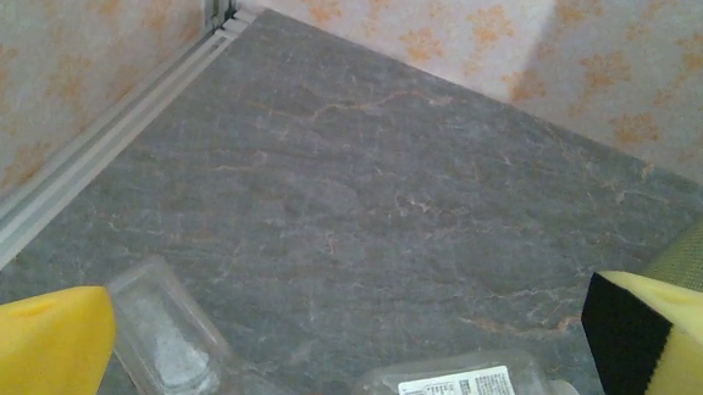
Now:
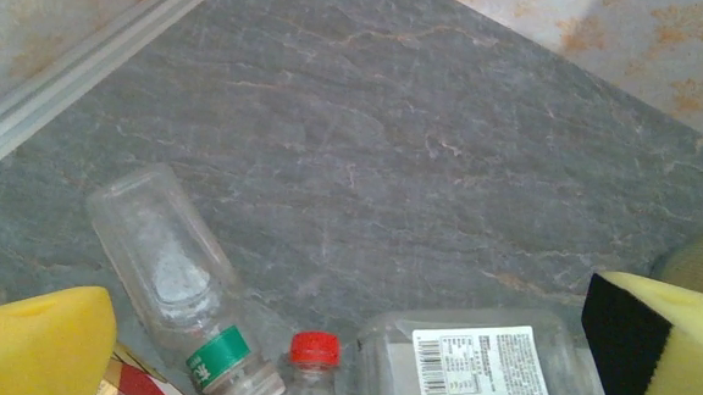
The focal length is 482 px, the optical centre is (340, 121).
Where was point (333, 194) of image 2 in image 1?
[315, 262]
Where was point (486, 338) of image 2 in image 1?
[466, 382]
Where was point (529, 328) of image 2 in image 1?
[504, 368]
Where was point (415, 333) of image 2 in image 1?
[401, 386]
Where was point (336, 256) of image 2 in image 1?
[323, 321]
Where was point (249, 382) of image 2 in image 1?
out of view
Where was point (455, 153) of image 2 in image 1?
[424, 209]
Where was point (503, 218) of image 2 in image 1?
[474, 265]
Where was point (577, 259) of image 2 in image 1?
[546, 295]
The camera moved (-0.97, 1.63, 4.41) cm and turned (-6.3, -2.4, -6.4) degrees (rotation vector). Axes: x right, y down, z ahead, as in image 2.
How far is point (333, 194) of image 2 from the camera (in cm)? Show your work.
Same point in image 1: (315, 262)
Lens distortion: small
Without the rotation = (315, 262) rotated by (6.3, 2.4, 6.4) degrees = (323, 204)
Shift in x = 323 - 333 = -10 px
Pixels from centre = 323 - 340 = -17 px
Depth = (focal length * move right - pixels from centre * move ahead) / shift = (482 * (-0.97) - (-17) * 4.41) / (-10) = (-467.54 - (-74.97)) / (-10) = -392.57 / (-10) = 39.3 cm
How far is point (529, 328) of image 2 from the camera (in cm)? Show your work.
Same point in image 1: (504, 368)
Lens distortion: small
Without the rotation = (504, 368) rotated by (6.3, 2.4, 6.4) degrees = (493, 324)
Shift in x = 493 - 529 = -36 px
Pixels from centre = 493 - 340 = 153 px
Depth = (focal length * move right - pixels from centre * move ahead) / shift = (482 * (-0.97) - 153 * 4.41) / (-36) = (-467.54 - 674.73) / (-36) = -1142.27 / (-36) = 31.7 cm
